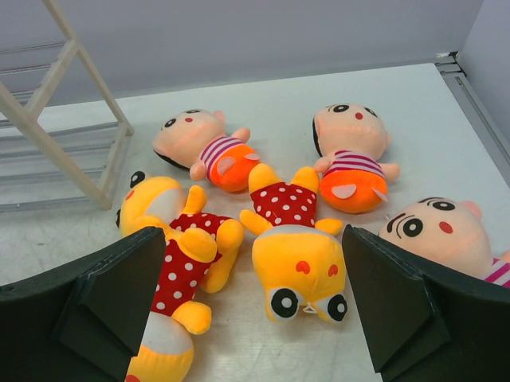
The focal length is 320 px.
closer to the fingers: the yellow toy at (296,252) or the pink stuffed toy at (441,230)
Tell me briefly.
The yellow toy is nearer.
teleop check: sideways distance from claw to the red dotted dress at (284,203)? Tell me briefly.
1.6 inches right, approximately.
Still short of the red dotted dress at (284,203) after the jaws advance 8 inches straight ahead? Answer yes or no.
No.
